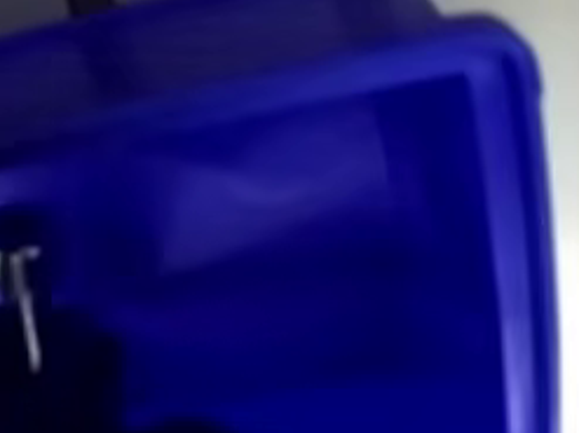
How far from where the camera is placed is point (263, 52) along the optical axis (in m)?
0.107

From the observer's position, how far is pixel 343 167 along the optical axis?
0.179m

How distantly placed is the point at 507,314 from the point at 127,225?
0.311ft

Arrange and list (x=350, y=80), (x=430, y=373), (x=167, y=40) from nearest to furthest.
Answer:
(x=350, y=80)
(x=167, y=40)
(x=430, y=373)

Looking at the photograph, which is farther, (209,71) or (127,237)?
(127,237)

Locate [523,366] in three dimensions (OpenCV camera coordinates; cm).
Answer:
(3.1, 1.9, 11.5)

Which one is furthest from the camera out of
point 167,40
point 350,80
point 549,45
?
point 549,45

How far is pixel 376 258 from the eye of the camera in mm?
188

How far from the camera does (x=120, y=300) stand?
0.626 ft

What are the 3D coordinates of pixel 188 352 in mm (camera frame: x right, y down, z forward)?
(-22, 30, 196)

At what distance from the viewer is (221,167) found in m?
0.179

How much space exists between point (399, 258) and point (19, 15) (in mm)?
92

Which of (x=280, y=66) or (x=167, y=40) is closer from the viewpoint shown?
(x=280, y=66)

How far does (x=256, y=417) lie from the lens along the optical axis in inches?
7.68

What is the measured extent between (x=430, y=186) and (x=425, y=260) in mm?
18

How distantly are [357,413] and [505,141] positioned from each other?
104 mm

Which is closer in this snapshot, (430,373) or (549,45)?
(549,45)

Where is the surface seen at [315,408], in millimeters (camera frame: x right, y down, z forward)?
(6, 42, 194)

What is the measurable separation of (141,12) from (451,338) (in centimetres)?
9.5

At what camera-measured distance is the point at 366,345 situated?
0.641 ft

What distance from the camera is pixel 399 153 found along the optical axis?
0.178 m

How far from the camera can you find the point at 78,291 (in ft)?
0.623
